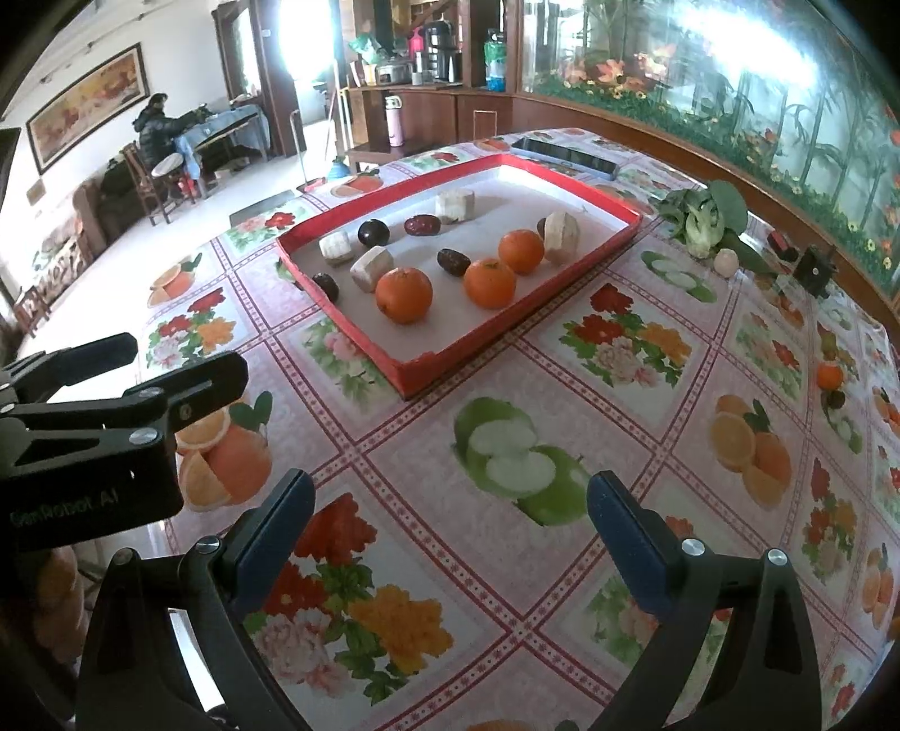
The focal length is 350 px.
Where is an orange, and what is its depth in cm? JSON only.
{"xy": [489, 283], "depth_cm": 21.6}
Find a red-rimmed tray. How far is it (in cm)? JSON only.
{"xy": [517, 191], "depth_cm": 34.7}
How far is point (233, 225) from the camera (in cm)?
91.7
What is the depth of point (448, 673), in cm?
10.6
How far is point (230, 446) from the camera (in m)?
0.167
